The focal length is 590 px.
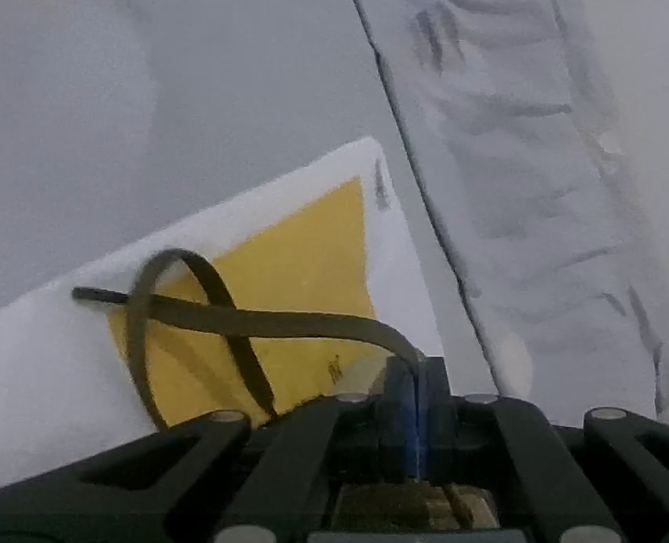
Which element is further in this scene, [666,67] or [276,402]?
[666,67]

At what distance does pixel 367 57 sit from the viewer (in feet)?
1.511

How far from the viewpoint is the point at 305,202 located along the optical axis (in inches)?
10.12

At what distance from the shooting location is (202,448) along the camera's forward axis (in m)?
0.086

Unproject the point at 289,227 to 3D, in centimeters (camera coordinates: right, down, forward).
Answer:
(-1.9, -1.8, 24.3)

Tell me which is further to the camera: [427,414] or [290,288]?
[290,288]

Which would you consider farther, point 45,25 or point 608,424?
point 45,25

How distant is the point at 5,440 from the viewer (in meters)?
0.108

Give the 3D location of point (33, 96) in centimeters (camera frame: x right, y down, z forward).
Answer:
(-8.6, -4.7, 14.4)

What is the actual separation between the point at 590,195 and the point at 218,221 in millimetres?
813

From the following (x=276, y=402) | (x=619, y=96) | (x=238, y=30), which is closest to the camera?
(x=276, y=402)

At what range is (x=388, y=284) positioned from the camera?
350mm

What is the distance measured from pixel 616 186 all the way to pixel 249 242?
1064 millimetres

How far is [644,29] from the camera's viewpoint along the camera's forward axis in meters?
1.072

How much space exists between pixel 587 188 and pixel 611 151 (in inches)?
10.41

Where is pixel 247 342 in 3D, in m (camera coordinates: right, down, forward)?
(-0.031, 0.025, 0.205)

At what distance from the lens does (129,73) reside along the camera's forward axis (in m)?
0.185

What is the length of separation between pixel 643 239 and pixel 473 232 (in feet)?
2.060

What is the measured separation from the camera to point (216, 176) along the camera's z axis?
8.94 inches

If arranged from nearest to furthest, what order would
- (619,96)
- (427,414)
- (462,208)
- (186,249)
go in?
(427,414)
(186,249)
(462,208)
(619,96)

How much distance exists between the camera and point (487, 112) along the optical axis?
70.9 centimetres

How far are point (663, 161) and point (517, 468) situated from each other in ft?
4.601

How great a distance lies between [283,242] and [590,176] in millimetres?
782
